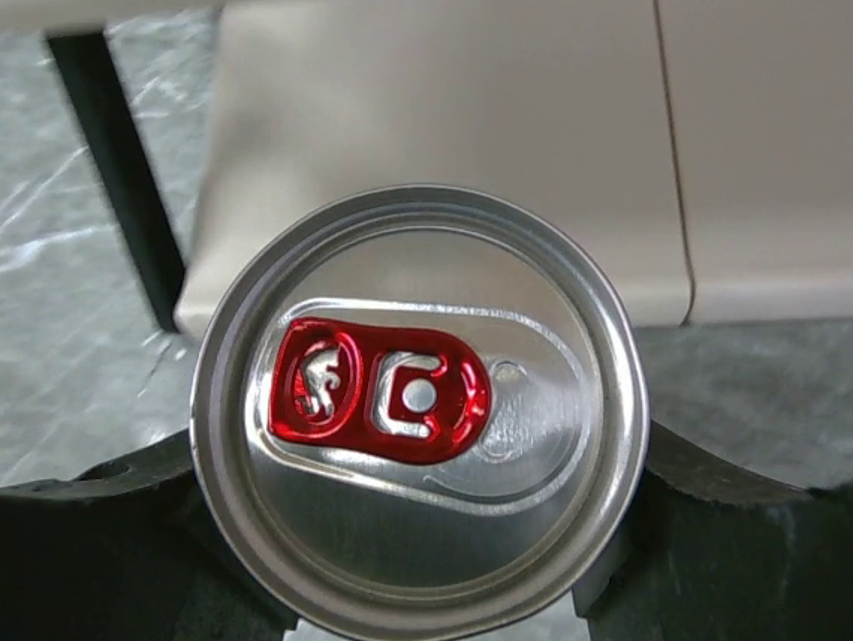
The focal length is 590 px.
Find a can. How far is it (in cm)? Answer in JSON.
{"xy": [422, 418], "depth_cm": 7.3}
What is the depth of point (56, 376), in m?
0.305
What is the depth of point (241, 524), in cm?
7.5
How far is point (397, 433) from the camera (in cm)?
7.3
